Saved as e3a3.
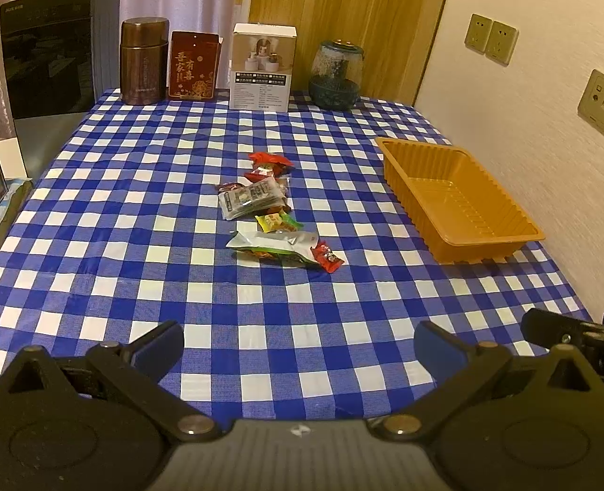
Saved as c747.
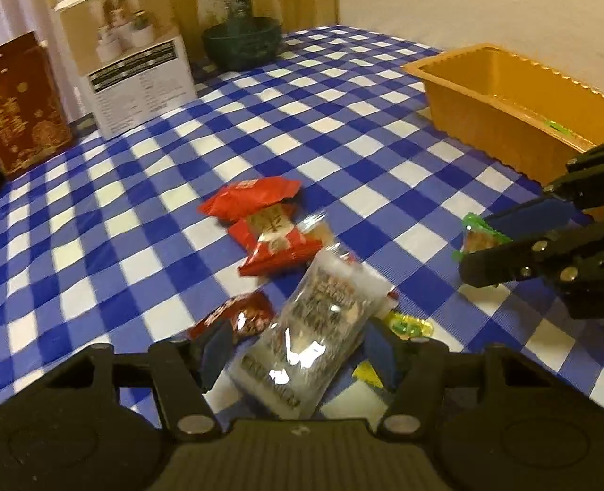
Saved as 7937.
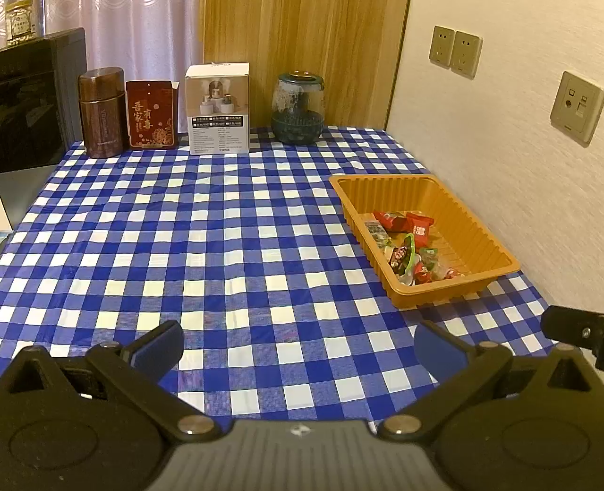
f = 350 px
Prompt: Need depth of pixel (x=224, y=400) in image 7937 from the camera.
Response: 0.328 metres

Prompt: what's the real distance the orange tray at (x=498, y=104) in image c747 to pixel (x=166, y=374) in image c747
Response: 0.286 metres

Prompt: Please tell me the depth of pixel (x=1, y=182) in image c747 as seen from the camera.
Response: 0.331 metres

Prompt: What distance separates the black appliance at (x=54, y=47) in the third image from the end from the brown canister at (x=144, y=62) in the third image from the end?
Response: 0.375 metres

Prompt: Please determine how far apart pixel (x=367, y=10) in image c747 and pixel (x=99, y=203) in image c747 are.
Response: 0.619 metres

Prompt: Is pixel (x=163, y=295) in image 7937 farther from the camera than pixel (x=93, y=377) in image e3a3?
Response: yes

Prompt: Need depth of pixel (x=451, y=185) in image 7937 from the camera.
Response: 0.721 metres

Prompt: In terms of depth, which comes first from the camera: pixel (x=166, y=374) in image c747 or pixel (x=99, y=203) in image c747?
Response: pixel (x=166, y=374) in image c747

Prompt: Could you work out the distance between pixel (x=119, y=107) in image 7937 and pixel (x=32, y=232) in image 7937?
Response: 0.349 metres

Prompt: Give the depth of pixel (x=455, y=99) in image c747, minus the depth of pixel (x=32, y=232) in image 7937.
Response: -0.208 metres

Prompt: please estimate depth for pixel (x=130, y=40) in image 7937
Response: 1.318 metres

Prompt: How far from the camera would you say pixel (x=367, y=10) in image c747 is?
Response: 0.591 metres

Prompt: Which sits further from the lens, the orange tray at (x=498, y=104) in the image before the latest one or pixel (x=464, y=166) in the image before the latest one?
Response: pixel (x=464, y=166) in the image before the latest one

